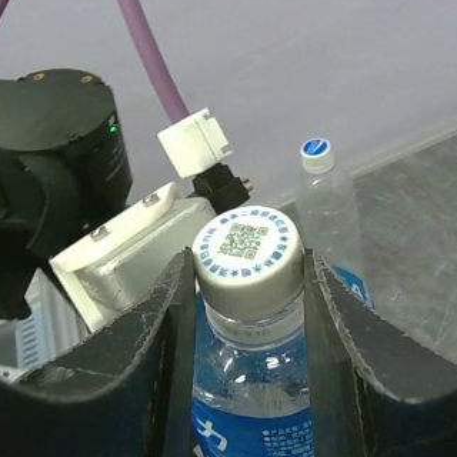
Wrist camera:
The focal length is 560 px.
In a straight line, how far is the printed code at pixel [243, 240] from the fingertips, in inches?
0.5 in

